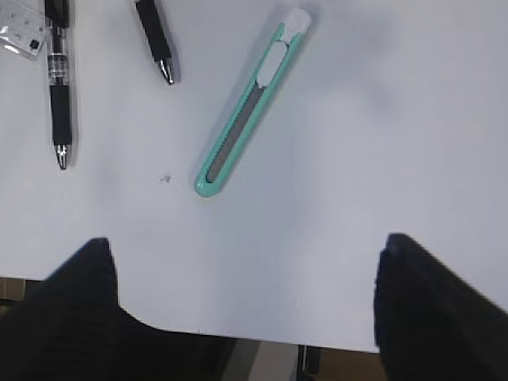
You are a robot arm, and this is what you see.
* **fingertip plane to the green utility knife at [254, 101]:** 0.211 m
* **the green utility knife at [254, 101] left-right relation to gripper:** right
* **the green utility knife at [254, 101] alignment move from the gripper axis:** 0.011 m to the right; 0.045 m down
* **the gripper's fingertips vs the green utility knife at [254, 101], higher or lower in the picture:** lower
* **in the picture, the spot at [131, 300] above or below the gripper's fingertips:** below
